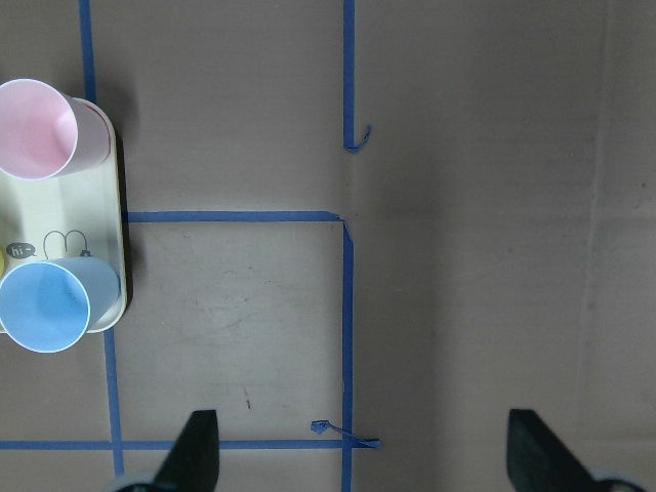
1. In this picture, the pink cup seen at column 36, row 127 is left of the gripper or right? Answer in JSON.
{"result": "left"}
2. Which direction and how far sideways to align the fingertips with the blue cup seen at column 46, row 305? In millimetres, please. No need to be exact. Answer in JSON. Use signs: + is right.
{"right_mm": -275}
